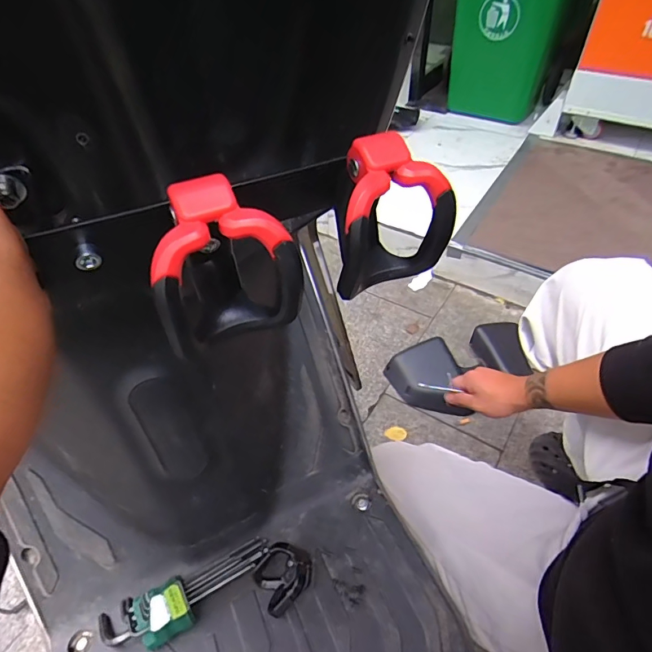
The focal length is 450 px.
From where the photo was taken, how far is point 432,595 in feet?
1.636

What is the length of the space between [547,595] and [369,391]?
27.12 inches

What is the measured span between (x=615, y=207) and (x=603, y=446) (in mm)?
1201

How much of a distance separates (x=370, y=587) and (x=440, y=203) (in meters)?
0.469

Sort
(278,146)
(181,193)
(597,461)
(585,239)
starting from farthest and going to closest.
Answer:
(585,239) > (597,461) > (278,146) > (181,193)

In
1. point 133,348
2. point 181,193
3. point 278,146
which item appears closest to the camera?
point 181,193

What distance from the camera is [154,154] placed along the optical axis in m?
0.240

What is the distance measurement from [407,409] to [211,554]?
0.651 metres

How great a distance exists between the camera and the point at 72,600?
0.504 m

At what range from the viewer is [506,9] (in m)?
2.009

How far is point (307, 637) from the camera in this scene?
18.96 inches

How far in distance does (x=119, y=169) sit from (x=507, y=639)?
2.039ft

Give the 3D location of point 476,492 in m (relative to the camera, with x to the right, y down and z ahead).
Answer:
(0.213, 0.236, 0.629)

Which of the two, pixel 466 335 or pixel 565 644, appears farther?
pixel 466 335

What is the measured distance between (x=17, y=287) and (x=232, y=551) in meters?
0.497

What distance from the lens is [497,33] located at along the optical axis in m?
2.123

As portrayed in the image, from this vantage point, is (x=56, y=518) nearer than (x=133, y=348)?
No

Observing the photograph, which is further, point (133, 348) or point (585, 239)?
point (585, 239)

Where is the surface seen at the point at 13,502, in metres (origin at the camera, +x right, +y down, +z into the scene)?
(-0.339, 0.192, 0.488)

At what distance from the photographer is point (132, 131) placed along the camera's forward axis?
0.208 m

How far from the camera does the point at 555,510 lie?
587 millimetres

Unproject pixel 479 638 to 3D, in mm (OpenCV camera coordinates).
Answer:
(191, 389, 555)

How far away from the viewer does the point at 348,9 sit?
8.87 inches
